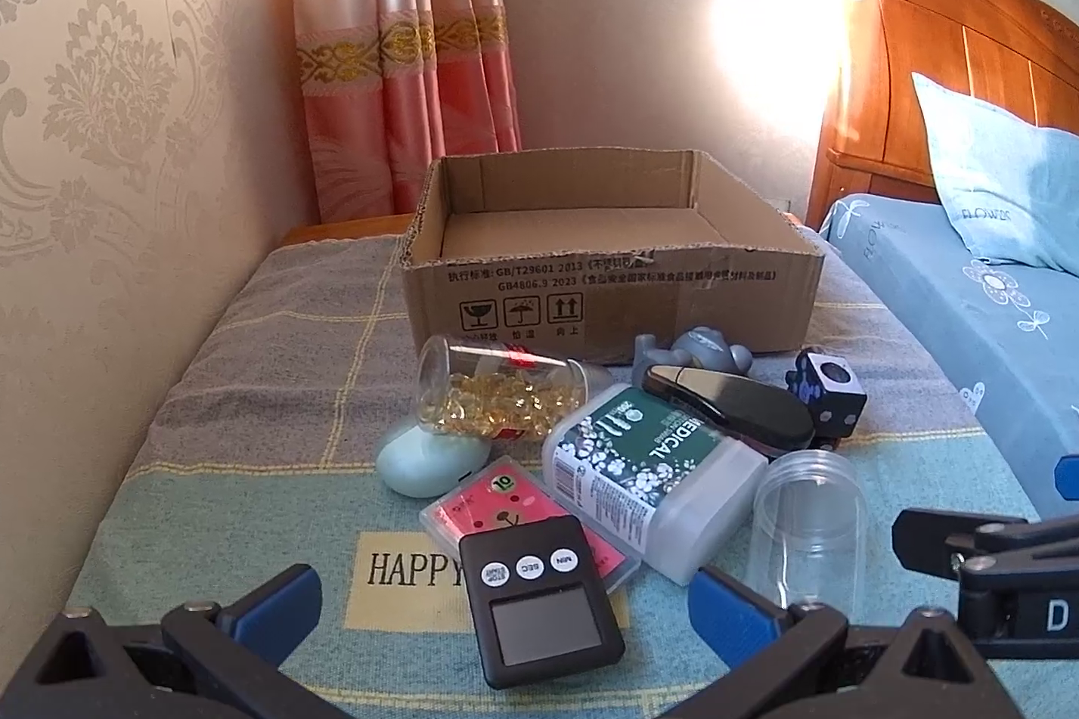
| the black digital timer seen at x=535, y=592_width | 0.051 meters |
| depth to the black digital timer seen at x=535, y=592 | 0.210 meters |
